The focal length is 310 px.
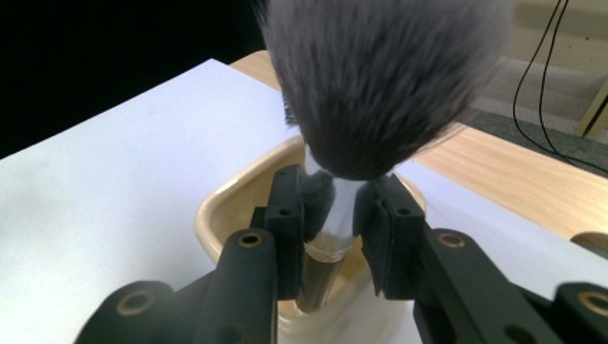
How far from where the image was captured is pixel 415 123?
0.200 ft

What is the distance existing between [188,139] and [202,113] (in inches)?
2.07

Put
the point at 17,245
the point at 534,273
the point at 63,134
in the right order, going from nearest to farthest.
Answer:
1. the point at 534,273
2. the point at 17,245
3. the point at 63,134

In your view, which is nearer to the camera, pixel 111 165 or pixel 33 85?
pixel 111 165

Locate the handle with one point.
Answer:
[320, 283]

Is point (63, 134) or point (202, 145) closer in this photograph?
point (202, 145)

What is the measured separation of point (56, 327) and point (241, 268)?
0.256 metres

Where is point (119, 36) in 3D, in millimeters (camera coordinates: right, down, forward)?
(-482, -354, 812)

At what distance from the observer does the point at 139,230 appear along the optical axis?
0.282 metres

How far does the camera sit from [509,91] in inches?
49.14

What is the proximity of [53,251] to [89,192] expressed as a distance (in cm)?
7.0

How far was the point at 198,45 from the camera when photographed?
0.963m

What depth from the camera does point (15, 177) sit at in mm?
371

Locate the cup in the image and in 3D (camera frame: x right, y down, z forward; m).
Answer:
[221,208], at (-0.039, 0.018, 0.147)

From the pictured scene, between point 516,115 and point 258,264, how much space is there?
1.533 m

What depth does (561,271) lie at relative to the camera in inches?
7.92

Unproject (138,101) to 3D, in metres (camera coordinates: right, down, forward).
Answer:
(-0.246, -0.104, 0.462)

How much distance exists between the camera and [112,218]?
0.977ft

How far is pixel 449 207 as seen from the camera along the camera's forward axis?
248 mm
